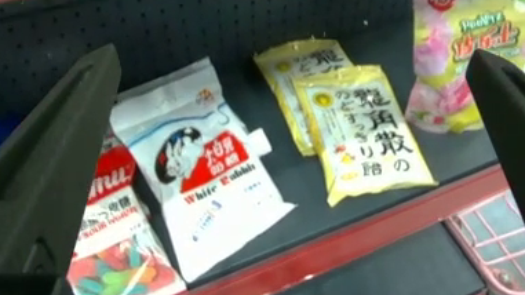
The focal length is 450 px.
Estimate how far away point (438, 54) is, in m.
0.525
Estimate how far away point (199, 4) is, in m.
0.590
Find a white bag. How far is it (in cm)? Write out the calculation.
Pixel: (182, 131)
Endpoints: (147, 84), (241, 245)
Apparent size = √((241 − 147)² + (245 − 84)²) = 186 px
Physical size ≈ 23.2 cm
Distance from the camera = focal length × physical size / apparent size = 450 × 23.2 / 186 = 56.1 cm
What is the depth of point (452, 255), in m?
0.885
